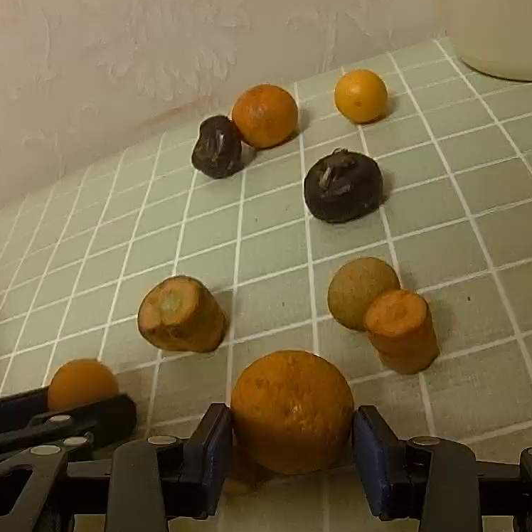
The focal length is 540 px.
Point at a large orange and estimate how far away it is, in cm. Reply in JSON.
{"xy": [264, 114], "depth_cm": 32.0}
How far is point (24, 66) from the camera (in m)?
0.397
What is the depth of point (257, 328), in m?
0.234
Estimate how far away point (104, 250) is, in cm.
33.2
